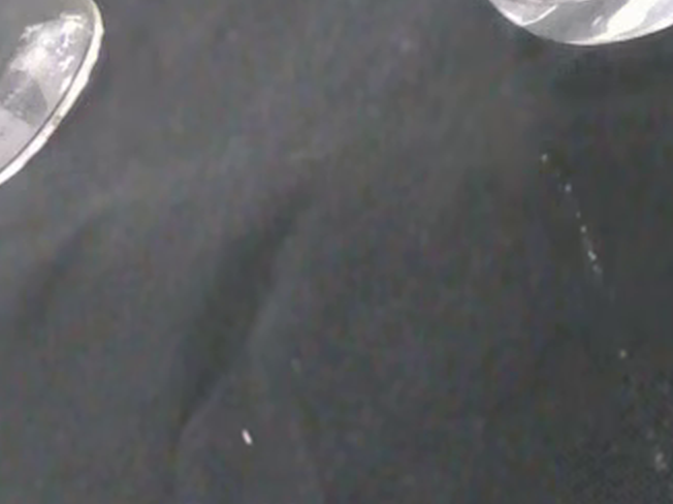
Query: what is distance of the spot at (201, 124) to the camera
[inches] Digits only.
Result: 10.1
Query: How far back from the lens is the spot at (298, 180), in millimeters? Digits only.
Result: 219
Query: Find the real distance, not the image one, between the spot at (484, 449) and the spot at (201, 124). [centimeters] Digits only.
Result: 12.1
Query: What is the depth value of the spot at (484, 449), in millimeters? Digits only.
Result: 156
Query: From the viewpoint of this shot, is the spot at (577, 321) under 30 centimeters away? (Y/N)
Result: Y
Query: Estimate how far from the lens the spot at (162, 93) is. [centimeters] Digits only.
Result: 27.7
